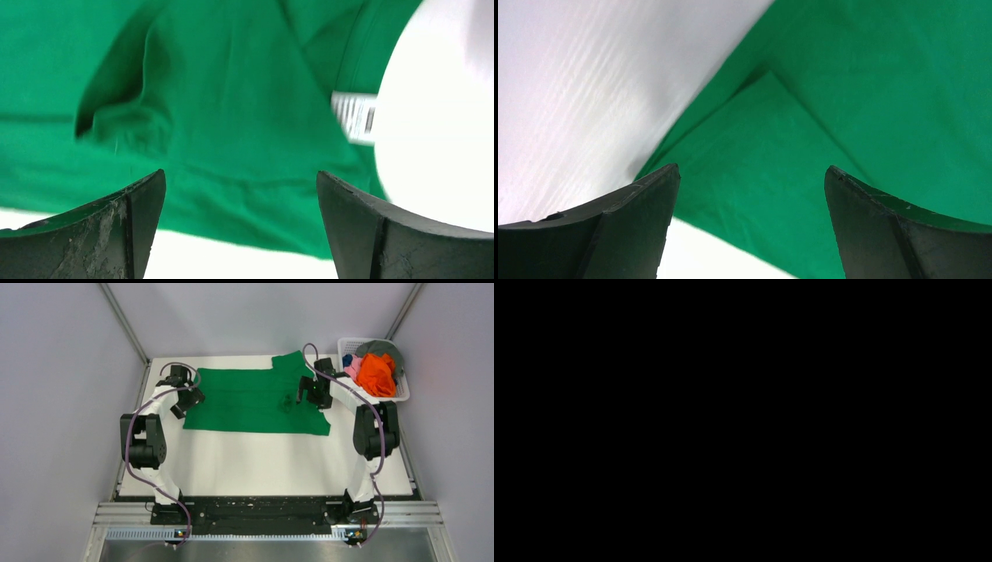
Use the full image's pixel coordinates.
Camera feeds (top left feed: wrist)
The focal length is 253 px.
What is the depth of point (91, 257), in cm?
7.6
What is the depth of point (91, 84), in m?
0.204
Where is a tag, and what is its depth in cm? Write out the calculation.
Position in the image: (354, 116)
Edges: (351, 141), (354, 93)
Apparent size = √((354 − 351)² + (141 − 93)²) = 48 px
Real size ≈ 3.4 cm
Distance = focal length × real size ÷ apparent size = 253 × 3.4 ÷ 48 = 17.9 cm
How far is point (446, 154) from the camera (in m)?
0.166
